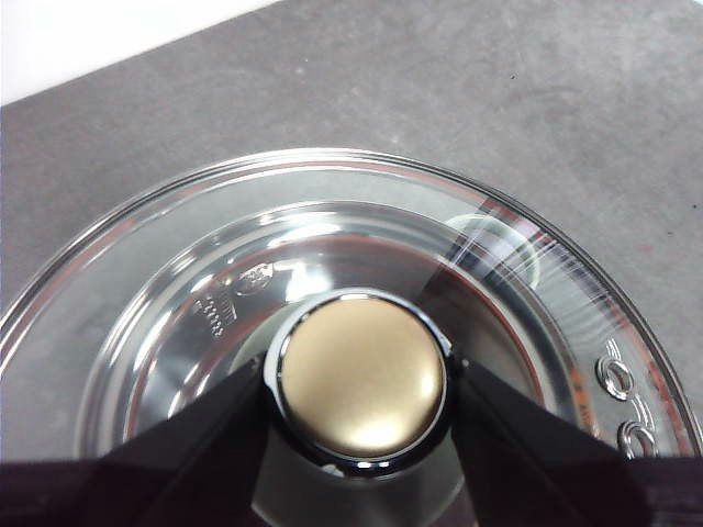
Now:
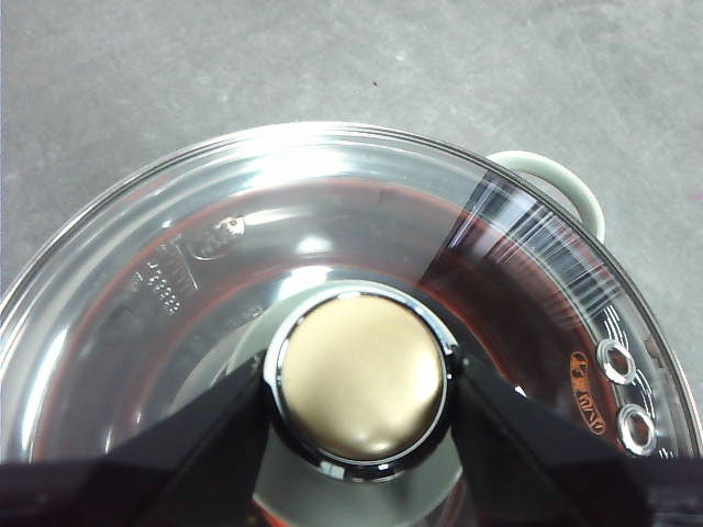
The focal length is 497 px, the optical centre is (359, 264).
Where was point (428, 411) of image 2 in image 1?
moved
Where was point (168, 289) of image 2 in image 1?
[216, 316]
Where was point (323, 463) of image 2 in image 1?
moved
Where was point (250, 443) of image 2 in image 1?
on the gripper
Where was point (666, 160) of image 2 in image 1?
[618, 219]
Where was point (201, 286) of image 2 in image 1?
[239, 316]
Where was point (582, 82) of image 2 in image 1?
[546, 157]
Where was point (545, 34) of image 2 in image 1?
[515, 118]
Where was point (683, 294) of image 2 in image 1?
hidden
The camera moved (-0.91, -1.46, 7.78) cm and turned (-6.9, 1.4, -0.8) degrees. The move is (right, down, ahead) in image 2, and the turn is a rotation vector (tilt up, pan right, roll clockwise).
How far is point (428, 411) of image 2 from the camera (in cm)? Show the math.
Match in image 1: it moved, so can't triangulate
Depth ≈ 11.3 cm
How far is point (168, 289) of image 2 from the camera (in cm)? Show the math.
Match in image 1: (216, 316)
Lens distortion: small
With the camera's turn undone = (216, 316) rotated by (6.9, -1.4, 0.8) degrees = (203, 254)
Disparity in x = 203 − 168 = 35 px
Pixels from centre = 203 − 359 = -156 px
Depth = (focal length × move right − pixels from centre × move ahead) / disparity = (497 × (-0.91) − (-156) × 7.78) / 35 = (-452.27 − (-1213.68)) / 35 = 761.41 / 35 = 21.8 cm
